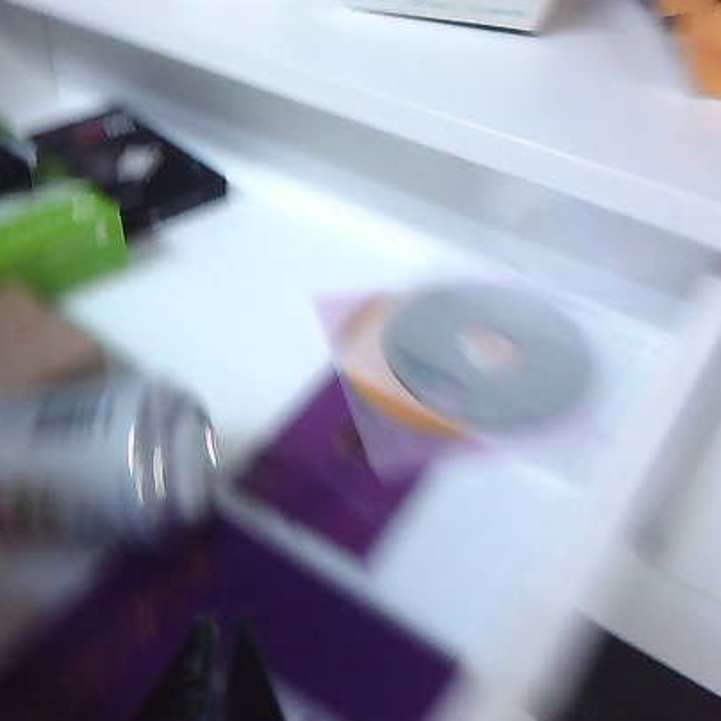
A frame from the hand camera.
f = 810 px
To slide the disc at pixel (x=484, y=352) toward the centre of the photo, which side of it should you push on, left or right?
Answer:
Right.
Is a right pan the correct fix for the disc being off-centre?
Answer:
Yes.
